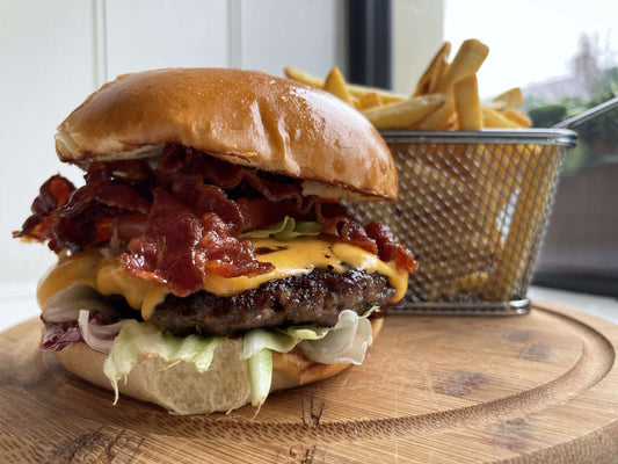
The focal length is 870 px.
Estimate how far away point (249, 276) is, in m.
0.262
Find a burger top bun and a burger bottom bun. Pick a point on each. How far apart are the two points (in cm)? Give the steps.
Burger top bun: pixel (232, 127), depth ≈ 26.7 cm
Burger bottom bun: pixel (194, 382), depth ≈ 26.4 cm
Offset across the image ≈ 7.8 cm
Depth offset = 26.7 - 26.4 = 0.3 cm
Total distance = √(offset across the image² + depth offset²) = √(7.8² + 0.3²) = 7.8 cm
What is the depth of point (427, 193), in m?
0.386
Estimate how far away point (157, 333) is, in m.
0.262
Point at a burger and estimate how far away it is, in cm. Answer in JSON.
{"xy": [216, 239], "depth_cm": 26.4}
